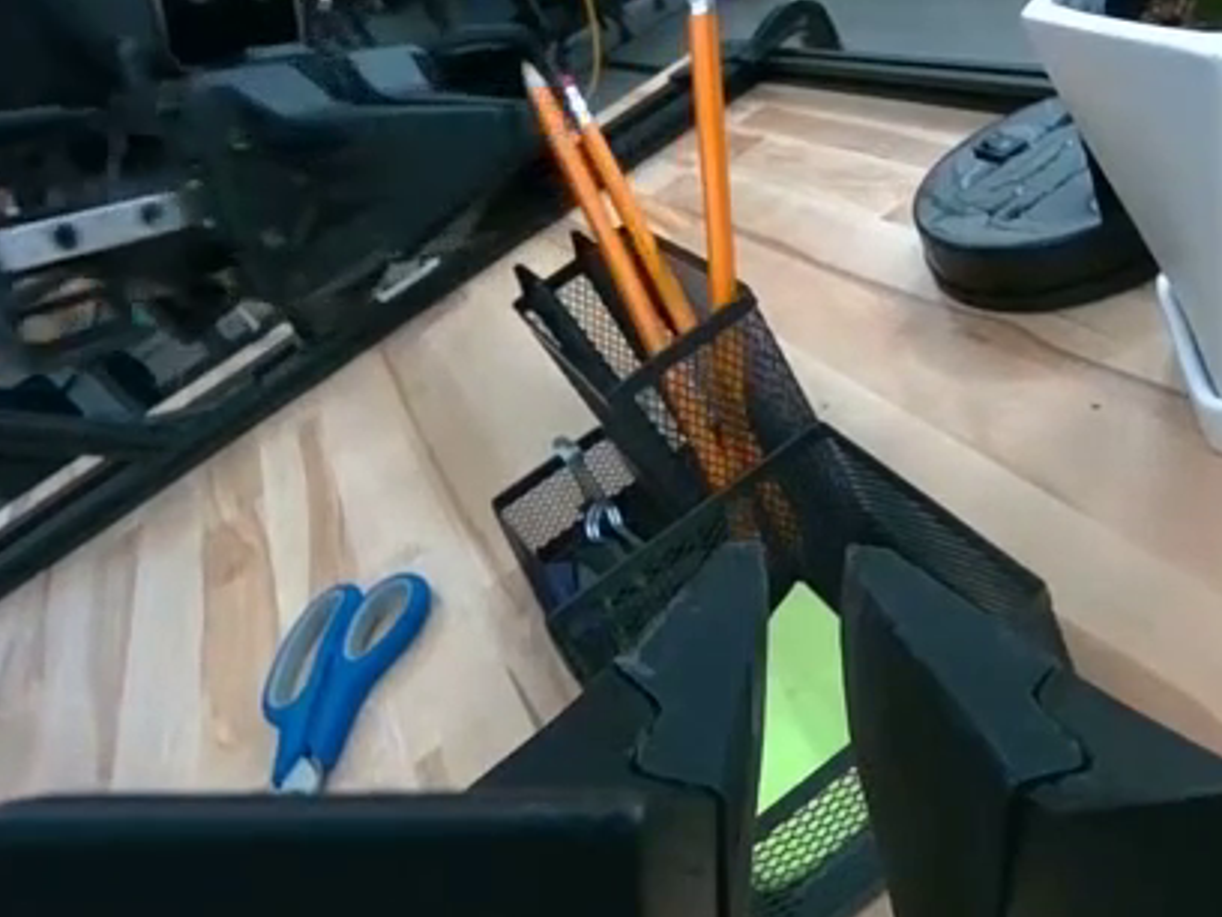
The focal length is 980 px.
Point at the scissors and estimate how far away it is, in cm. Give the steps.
Pixel: (354, 630)
Opposite edges: (276, 757), (386, 579)
Span in pixels = √((386 − 276)² + (757 − 579)²) = 209 px
True span ≈ 8.3 cm
Depth = focal length × true span / span in pixels = 980 × 8.3 / 209 = 38.9 cm
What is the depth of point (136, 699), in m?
0.47
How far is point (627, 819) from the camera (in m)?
0.03
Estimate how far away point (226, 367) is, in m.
0.78
